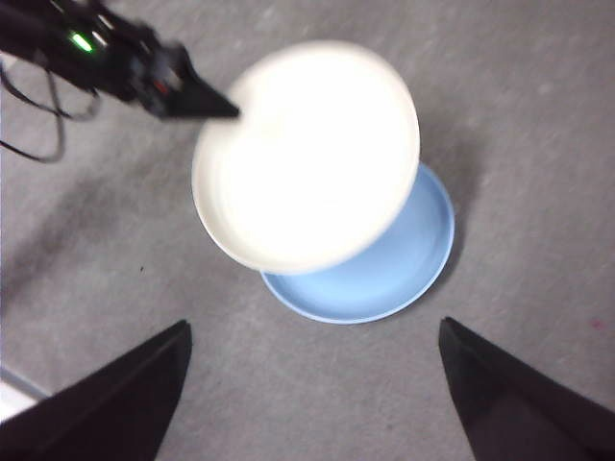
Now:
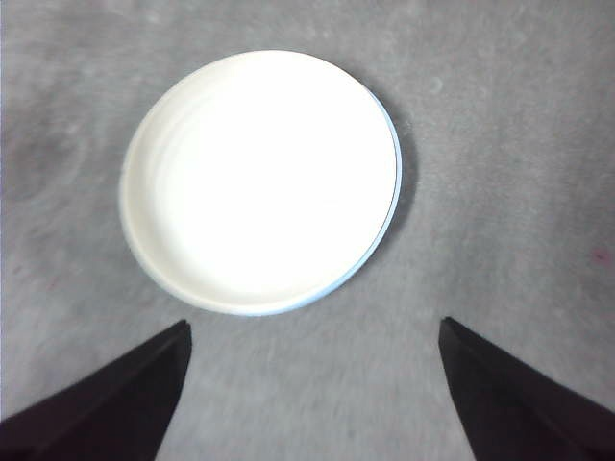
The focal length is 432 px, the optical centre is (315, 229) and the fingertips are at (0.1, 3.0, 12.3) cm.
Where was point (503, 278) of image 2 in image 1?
[520, 329]
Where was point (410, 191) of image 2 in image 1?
[456, 255]
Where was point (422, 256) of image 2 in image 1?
[459, 305]
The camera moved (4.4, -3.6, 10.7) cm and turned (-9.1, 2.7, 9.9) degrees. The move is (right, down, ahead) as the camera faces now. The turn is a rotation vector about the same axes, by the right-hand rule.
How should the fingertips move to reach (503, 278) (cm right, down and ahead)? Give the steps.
Same point in image 1: (520, 329)
Lens distortion: small
Without the rotation = (520, 329) rotated by (9.1, -2.7, -9.9) degrees = (500, 224)
Parallax in y = 224 − 278 = -54 px
Pixels from centre = 224 − 229 = -5 px
Depth = (focal length × move down − pixels from centre × move ahead) / parallax = (432 × (-3.6) − (-5) × 10.7) / (-54) = (-1555.2 − (-53.5)) / (-54) = -1501.7 / (-54) = 27.8 cm
Right of the camera = (x − centre x) × depth / focal length = (503 − 315) × 27.8 / 432 = 12.1 cm
Down from the camera = (y − centre y) × depth / focal length = (278 − 229) × 27.8 / 432 = 3.2 cm
From the fingertips = (right, down, depth) − fingertips = (12.1, 3.2, 27.8) − (0.1, 3.0, 12.3) = (12.0, 0.2, 15.5) cm
If I closed now, would that point be between the fingertips? no
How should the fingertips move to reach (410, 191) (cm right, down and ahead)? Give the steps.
Same point in image 1: (456, 255)
Lens distortion: small
Without the rotation = (456, 255) rotated by (9.1, -2.7, -9.9) degrees = (431, 164)
Parallax in y = 164 − 191 = -27 px
Pixels from centre = 164 − 229 = -65 px
Depth = (focal length × move down − pixels from centre × move ahead) / parallax = (432 × (-3.6) − (-65) × 10.7) / (-27) = (-1555.2 − (-695.5)) / (-27) = -859.7 / (-27) = 31.8 cm
Right of the camera = (x − centre x) × depth / focal length = (410 − 315) × 31.8 / 432 = 7.0 cm
Down from the camera = (y − centre y) × depth / focal length = (191 − 229) × 31.8 / 432 = -2.8 cm
From the fingertips = (right, down, depth) − fingertips = (7.0, -2.8, 31.8) − (0.1, 3.0, 12.3) = (6.9, -5.8, 19.5) cm
If I closed now, would that point be between the fingertips? no
